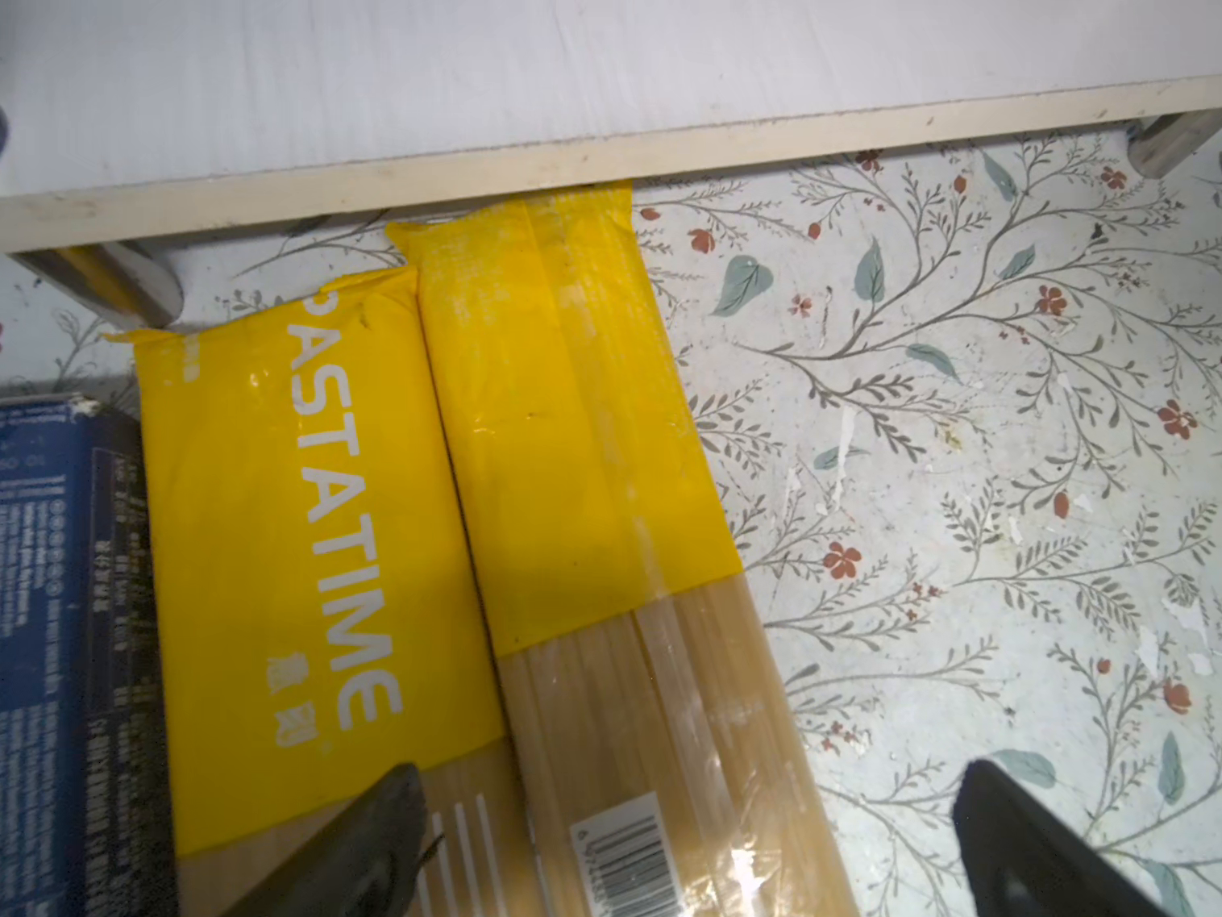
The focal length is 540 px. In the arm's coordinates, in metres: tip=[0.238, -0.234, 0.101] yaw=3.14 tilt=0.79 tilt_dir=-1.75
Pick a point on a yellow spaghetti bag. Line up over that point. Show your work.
Yellow spaghetti bag: at (327, 659)
Spot straight below the gripper: (652, 742)
Offset right in the image ≈ -0.087 m
Offset up in the image ≈ 0.021 m
Image right, in the arm's axes = (cos(yaw), sin(yaw)) = (cos(3.14), sin(3.14)) = (-1.000, 0.002)
Image up, in the arm's axes = (-sin(yaw), cos(yaw)) = (-0.002, -1.000)
Move = offset right * image right + offset up * image up = -0.087 * (-1.000, 0.002) + 0.021 * (-0.002, -1.000) = (0.087, -0.021) m
Goal = tip + move = (0.238, -0.234) + (0.087, -0.021) = (0.325, -0.255) m
Distance to move = sqrt(0.087^2 + (-0.021)^2) = 0.089 m
Lined up before the move (within 0.02 m)? 0.089 >= 0.02, so no
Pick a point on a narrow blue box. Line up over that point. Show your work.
Narrow blue box: at (80, 649)
Spot straight below the gripper: (652, 742)
Offset right in the image ≈ -0.144 m
Offset up in the image ≈ 0.024 m
Image right, in the arm's axes = (cos(yaw), sin(yaw)) = (cos(3.14), sin(3.14)) = (-1.000, 0.002)
Image up, in the arm's axes = (-sin(yaw), cos(yaw)) = (-0.002, -1.000)
Move = offset right * image right + offset up * image up = -0.144 * (-1.000, 0.002) + 0.024 * (-0.002, -1.000) = (0.144, -0.024) m
Goal = tip + move = (0.238, -0.234) + (0.144, -0.024) = (0.382, -0.258) m
Distance to move = sqrt(0.144^2 + (-0.024)^2) = 0.146 m
Lined up before the move (within 0.02 m)? 0.146 >= 0.02, so no
